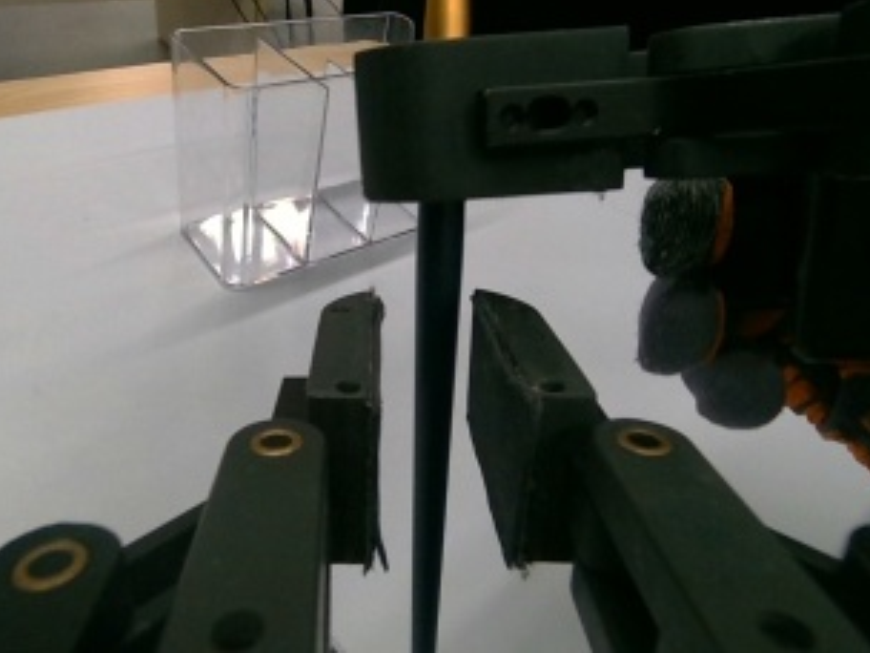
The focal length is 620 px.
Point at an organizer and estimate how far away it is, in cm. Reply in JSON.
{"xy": [279, 213], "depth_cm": 28.0}
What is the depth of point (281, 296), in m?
0.299
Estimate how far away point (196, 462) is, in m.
0.226
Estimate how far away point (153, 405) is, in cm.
24.2
